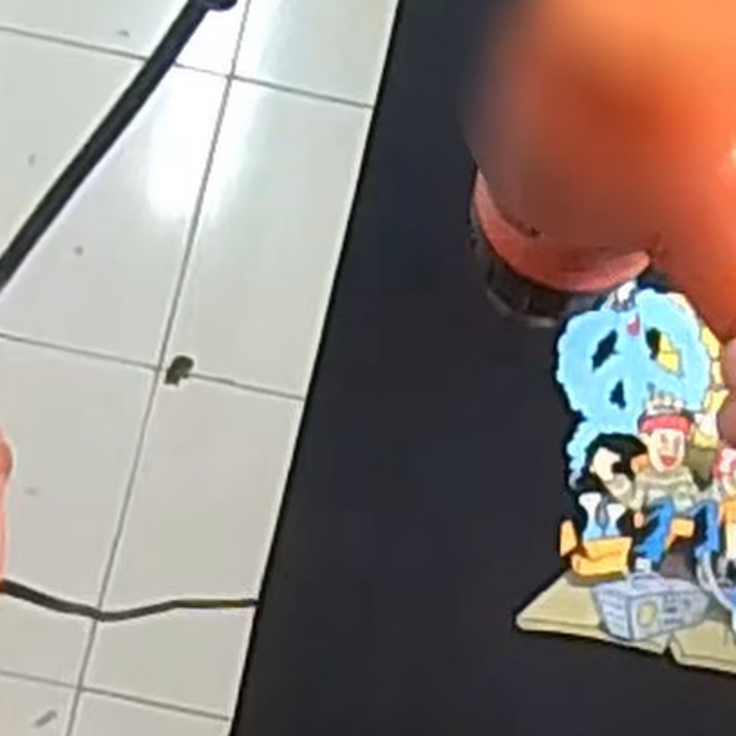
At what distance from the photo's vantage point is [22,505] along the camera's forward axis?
1420 millimetres

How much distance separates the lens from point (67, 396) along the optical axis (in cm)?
142.2

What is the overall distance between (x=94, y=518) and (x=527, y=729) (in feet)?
3.174

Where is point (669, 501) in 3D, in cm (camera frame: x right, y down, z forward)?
(11.4, 5.0, 52.8)

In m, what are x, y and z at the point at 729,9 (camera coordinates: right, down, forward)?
(0.084, -0.083, 0.314)

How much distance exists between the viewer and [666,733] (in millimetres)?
514

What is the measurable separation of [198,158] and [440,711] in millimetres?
1013

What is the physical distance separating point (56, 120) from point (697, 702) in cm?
112.3

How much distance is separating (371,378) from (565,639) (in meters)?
0.120

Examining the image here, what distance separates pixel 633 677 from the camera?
521mm

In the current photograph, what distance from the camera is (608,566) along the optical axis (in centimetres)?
52.6

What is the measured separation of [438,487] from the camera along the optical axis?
52.8 cm

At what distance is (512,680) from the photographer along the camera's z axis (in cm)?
51.8

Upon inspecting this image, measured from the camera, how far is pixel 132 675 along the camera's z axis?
1411 millimetres

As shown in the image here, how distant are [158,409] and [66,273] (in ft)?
0.540

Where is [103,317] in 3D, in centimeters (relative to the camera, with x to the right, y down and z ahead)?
(-26.5, -5.3, 142.3)

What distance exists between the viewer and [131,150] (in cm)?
143.6
